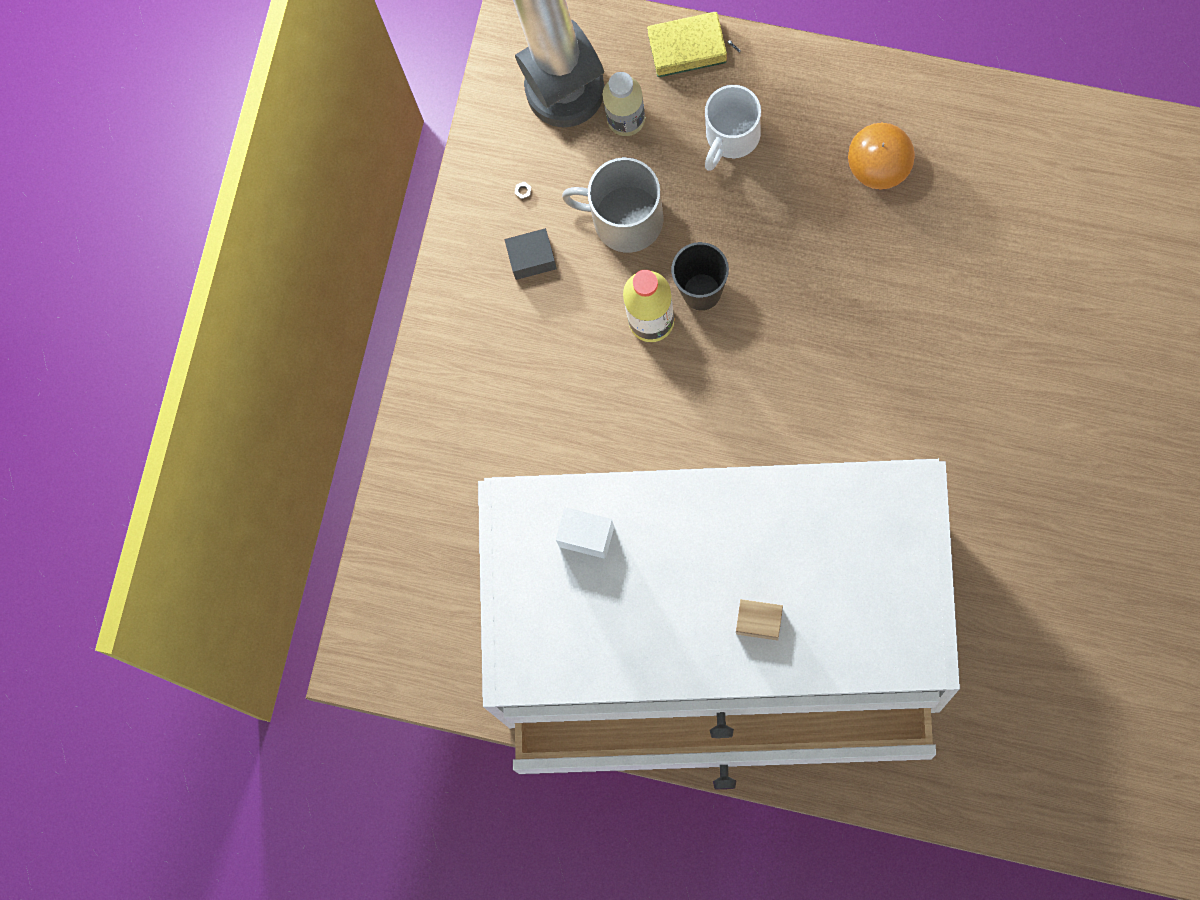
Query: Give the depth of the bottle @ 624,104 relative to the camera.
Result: 2.97 meters.
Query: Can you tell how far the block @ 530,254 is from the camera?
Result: 3.00 meters.
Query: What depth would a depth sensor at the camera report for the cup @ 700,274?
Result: 3.02 meters.
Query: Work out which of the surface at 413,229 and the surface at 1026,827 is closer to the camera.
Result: The surface at 1026,827.
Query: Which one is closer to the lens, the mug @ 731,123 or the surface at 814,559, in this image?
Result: The surface at 814,559.
